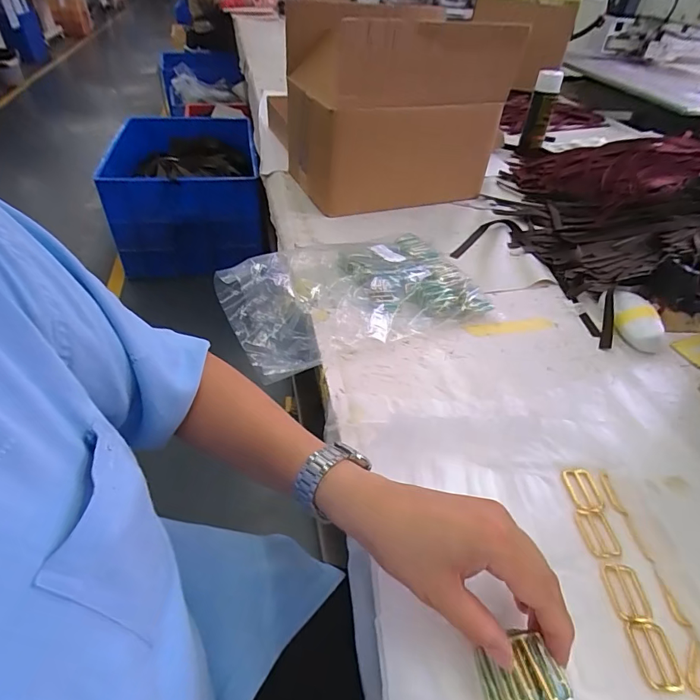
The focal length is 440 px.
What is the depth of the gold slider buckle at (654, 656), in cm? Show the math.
Endpoints: (640, 618), (668, 693)
Actual span ≈ 6.1 cm
Span in the image = sqrt((668 - 640)^2 + (693 - 618)^2) = 80 px
Distance = focal length * actual span / span in the image = 440 * 6.1 / 80 = 33.5 cm
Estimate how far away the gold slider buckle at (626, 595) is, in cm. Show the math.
Endpoints: (613, 563), (637, 618)
Actual span ≈ 5.1 cm
Span in the image = sqrt((637 - 613)^2 + (618 - 563)^2) = 60 px
Distance = focal length * actual span / span in the image = 440 * 5.1 / 60 = 37.4 cm
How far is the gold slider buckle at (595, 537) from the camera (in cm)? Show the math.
Endpoints: (582, 510), (607, 559)
Actual span ≈ 5.2 cm
Span in the image = sqrt((607 - 582)^2 + (559 - 510)^2) = 55 px
Distance = focal length * actual span / span in the image = 440 * 5.2 / 55 = 41.6 cm
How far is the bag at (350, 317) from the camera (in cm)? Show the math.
Endpoints: (233, 329), (451, 260)
Actual span ≈ 33.3 cm
Span in the image = sqrt((451 - 233)^2 + (329 - 260)^2) = 229 px
Distance = focal length * actual span / span in the image = 440 * 33.3 / 229 = 64.0 cm
